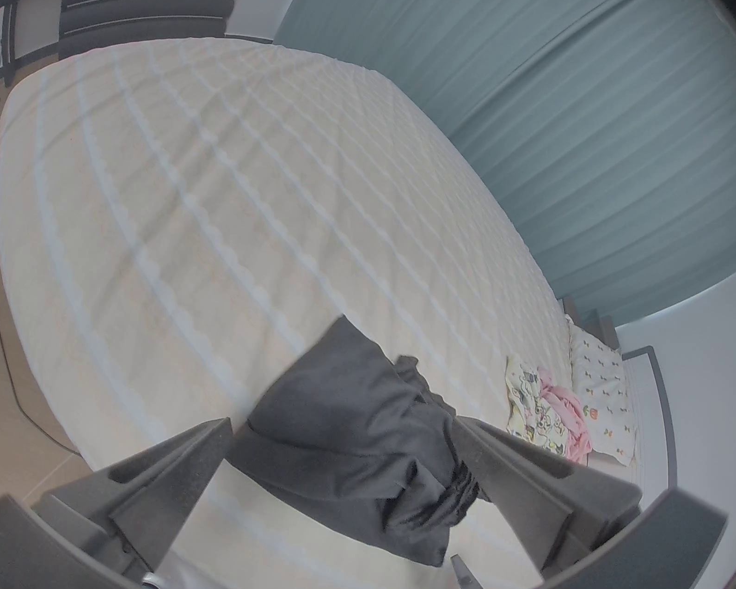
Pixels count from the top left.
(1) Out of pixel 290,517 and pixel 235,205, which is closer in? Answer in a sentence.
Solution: Weighing pixel 290,517 against pixel 235,205 for camera distance, the nearer is pixel 290,517.
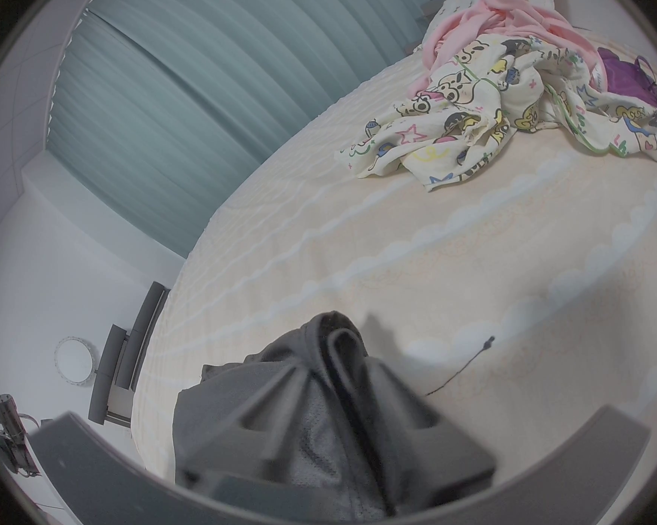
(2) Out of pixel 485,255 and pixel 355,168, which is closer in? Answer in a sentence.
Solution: Weighing pixel 485,255 against pixel 355,168 for camera distance, the nearer is pixel 485,255.
